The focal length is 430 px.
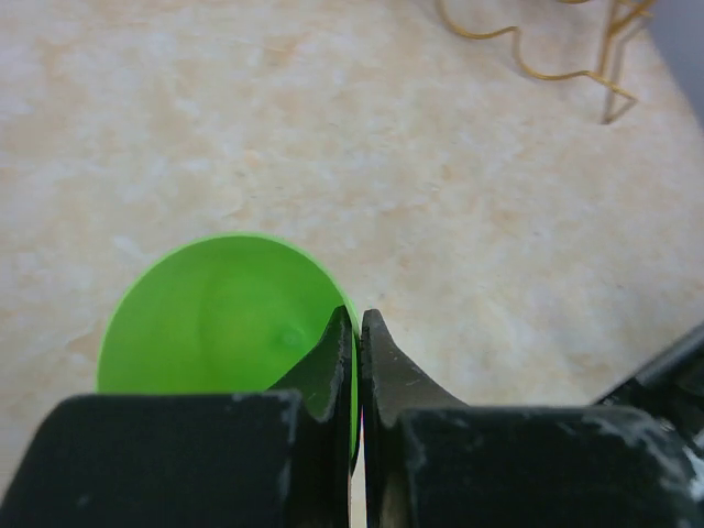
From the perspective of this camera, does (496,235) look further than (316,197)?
Yes

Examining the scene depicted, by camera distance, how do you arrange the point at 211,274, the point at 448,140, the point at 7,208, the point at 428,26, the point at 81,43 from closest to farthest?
the point at 211,274
the point at 7,208
the point at 81,43
the point at 448,140
the point at 428,26

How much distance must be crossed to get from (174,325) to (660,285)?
1.771 ft

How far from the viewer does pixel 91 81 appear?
1.193 feet

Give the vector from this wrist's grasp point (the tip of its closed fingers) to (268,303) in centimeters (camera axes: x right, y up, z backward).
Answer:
(-3.9, 0.3, -3.5)

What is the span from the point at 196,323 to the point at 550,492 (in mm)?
164

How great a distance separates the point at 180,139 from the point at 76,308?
16.3cm

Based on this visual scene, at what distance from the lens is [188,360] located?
0.563ft

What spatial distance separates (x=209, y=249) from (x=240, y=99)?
0.289 meters

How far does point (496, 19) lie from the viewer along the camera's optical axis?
52.9cm

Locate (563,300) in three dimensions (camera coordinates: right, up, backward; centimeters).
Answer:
(21.7, -3.8, -45.1)

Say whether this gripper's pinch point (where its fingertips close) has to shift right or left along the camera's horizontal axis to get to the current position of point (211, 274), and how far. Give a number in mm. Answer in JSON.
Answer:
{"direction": "left", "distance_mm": 58}

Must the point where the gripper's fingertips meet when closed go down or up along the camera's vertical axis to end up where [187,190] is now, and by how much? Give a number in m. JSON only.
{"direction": "up", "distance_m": 0.082}

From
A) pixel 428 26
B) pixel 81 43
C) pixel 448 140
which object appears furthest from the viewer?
pixel 428 26

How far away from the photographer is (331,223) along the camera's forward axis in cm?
39.6

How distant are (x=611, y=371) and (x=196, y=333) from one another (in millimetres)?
437

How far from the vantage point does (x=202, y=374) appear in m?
0.177

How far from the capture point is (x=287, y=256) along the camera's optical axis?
162mm

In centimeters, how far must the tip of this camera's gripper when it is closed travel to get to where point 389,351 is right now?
4.7

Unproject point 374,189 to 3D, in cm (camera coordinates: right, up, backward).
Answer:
(1.6, 7.3, -41.8)

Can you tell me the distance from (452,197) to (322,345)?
362mm

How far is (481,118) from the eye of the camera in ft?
1.576

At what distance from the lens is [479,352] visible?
407mm

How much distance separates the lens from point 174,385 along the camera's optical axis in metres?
0.164

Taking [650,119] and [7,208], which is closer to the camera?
[7,208]

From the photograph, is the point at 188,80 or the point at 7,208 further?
the point at 188,80

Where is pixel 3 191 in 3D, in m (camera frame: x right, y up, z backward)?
(-0.269, 0.055, -0.323)
